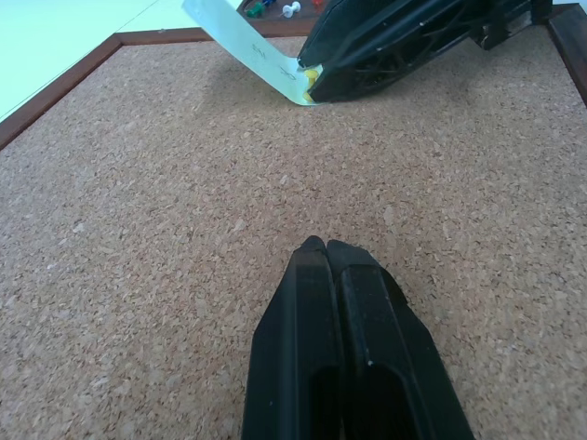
camera to the spot at pixel x=48, y=410 distance pls
Answer in centimeters. Number only.

9.1

Estimate depth: the spot at pixel x=103, y=138. Answer in centimeters. Number only.

17.4

What is the depth value of the spot at pixel x=365, y=151 in centimeters? Number only.

14.0

Give me the range from the camera to the spot at pixel x=368, y=329. Answer in centimeters. Number only.

6.3

depth of the spot at pixel x=533, y=342
Answer in centimeters. Number only.

8.5

